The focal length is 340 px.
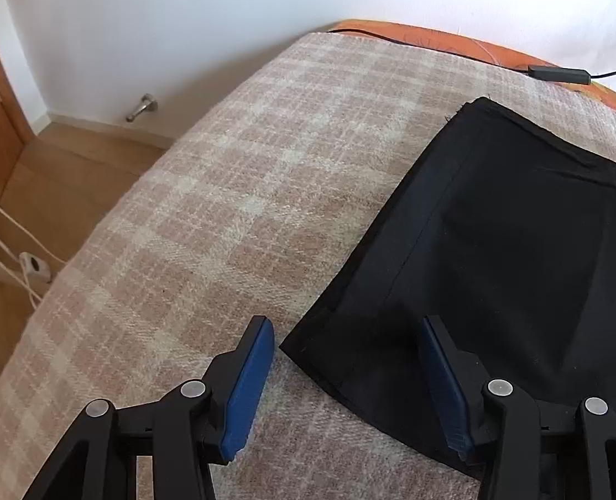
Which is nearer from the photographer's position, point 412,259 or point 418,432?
point 418,432

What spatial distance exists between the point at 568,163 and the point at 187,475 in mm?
238

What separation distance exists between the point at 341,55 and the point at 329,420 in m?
0.298

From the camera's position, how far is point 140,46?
0.590 m

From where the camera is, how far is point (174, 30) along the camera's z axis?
522 mm

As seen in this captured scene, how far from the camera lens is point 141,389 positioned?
0.396ft

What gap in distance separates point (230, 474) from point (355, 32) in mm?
401

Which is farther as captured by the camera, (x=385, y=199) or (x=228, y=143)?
(x=228, y=143)

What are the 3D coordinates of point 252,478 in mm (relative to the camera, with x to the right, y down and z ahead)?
(-22, 80, 99)

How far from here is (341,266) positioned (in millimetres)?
147

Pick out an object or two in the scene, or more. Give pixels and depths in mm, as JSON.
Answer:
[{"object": "plaid blanket", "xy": [213, 200], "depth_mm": 179}]

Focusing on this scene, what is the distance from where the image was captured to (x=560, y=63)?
0.943 feet

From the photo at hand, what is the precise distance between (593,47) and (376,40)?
0.278 m

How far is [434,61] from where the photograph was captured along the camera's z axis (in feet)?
0.873

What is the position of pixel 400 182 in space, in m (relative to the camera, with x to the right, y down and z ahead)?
(0.047, -0.034, 0.166)

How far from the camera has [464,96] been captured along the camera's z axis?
0.738 ft

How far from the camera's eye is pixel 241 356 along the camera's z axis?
0.297ft
